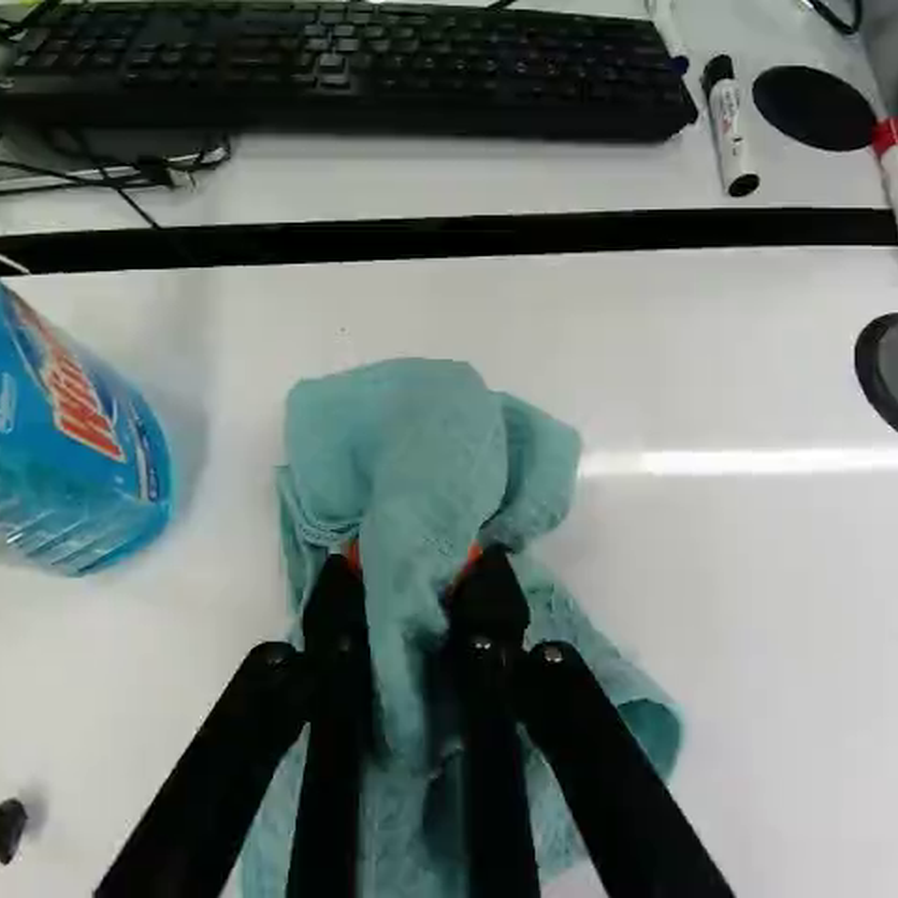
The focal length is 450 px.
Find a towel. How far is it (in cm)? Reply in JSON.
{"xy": [431, 451], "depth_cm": 13.6}
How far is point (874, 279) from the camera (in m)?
0.260
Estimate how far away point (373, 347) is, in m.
0.247
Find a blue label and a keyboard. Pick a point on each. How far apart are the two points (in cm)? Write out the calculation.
Blue label: pixel (75, 423), depth ≈ 15.5 cm
Keyboard: pixel (356, 72), depth ≈ 26.9 cm
Difference in the image plane ≈ 24.1 cm
Depth difference = 26.9 − 15.5 = 11.4 cm
Distance = √(difference in the image plane² + depth difference²) = √(24.1² + 11.4²) = 26.7 cm
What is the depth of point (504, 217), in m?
0.272
